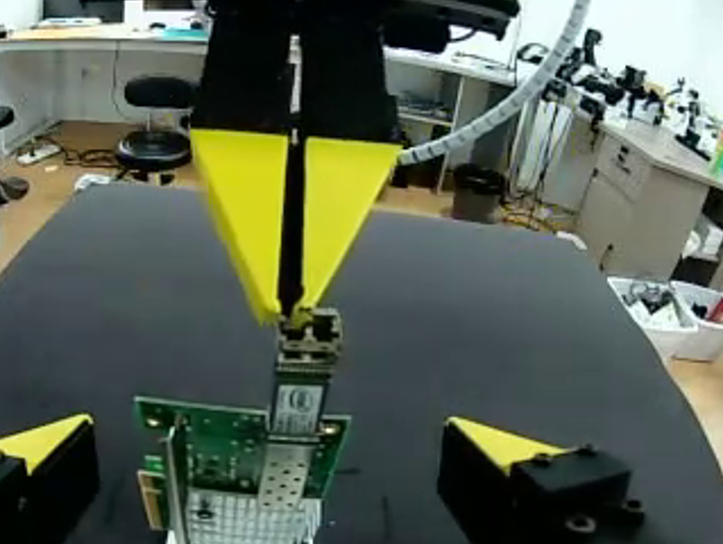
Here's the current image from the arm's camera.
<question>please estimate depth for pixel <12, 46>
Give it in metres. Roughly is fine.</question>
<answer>About 1.79 m</answer>
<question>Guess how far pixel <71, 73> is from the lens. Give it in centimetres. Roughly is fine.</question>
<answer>About 254 cm</answer>
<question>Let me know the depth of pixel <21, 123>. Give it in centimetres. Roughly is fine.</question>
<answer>About 230 cm</answer>
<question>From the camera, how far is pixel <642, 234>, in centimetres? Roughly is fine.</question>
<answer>About 172 cm</answer>
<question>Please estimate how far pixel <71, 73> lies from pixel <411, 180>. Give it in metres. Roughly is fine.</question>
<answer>About 2.33 m</answer>
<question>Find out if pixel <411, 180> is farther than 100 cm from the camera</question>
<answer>Yes</answer>
